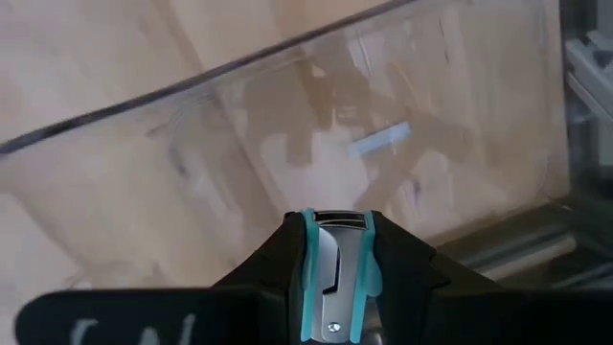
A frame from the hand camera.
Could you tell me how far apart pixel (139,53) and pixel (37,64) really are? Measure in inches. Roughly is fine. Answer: 2 inches
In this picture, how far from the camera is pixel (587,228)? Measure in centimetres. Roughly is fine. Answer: 20 centimetres
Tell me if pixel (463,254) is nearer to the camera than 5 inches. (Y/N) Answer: N
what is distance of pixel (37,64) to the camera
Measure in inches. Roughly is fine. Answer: 6 inches
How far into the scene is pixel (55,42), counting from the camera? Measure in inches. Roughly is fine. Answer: 6 inches
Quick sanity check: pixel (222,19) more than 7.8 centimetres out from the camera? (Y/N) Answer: Y
